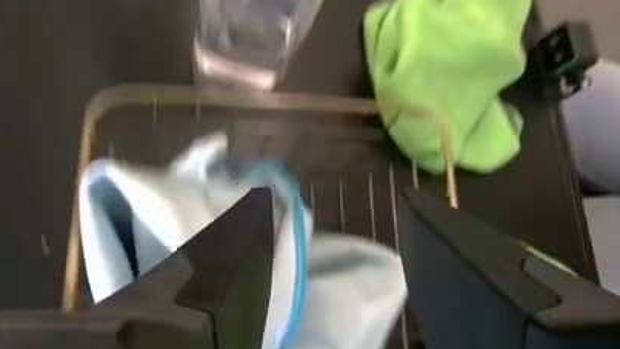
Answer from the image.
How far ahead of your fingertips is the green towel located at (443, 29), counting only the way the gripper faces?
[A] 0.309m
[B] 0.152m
[A]
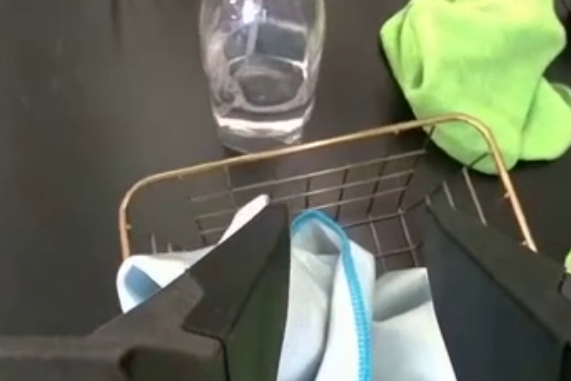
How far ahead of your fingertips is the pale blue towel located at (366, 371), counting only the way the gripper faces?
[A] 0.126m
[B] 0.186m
[A]
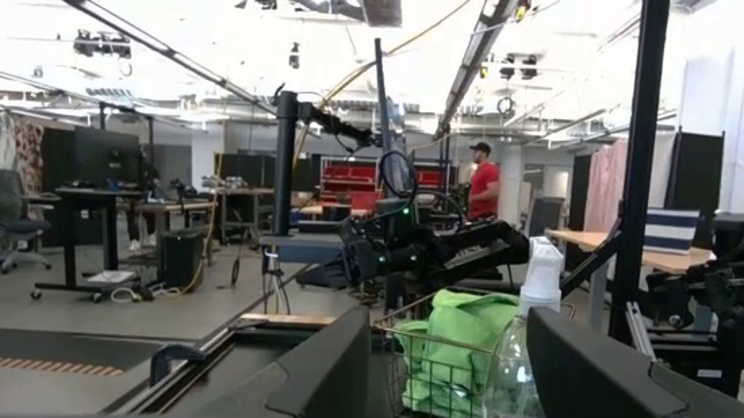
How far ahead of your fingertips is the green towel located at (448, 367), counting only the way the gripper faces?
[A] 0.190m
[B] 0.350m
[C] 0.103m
[B]
